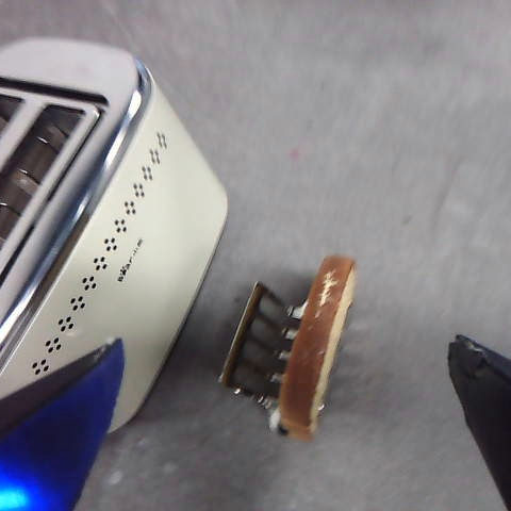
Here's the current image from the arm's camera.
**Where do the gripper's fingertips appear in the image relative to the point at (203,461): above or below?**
above

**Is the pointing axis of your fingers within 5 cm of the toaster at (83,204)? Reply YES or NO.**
NO

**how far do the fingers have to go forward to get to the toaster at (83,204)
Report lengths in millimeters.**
around 158 mm

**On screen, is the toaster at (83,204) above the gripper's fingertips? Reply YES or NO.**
YES

